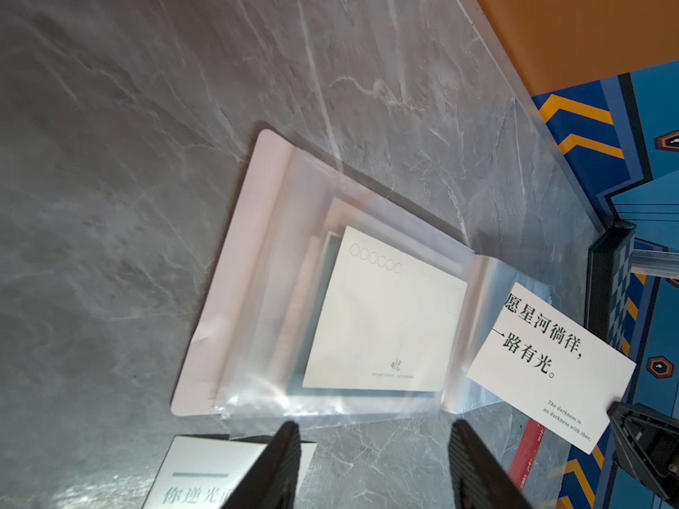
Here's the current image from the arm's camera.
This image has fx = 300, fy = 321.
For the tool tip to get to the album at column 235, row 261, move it 7.5 centimetres left, 1.7 centimetres up and 8.2 centimetres forward.
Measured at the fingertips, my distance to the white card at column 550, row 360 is 24.9 centimetres.
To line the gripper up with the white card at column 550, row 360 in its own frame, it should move 16.0 centimetres right and 11.4 centimetres down.
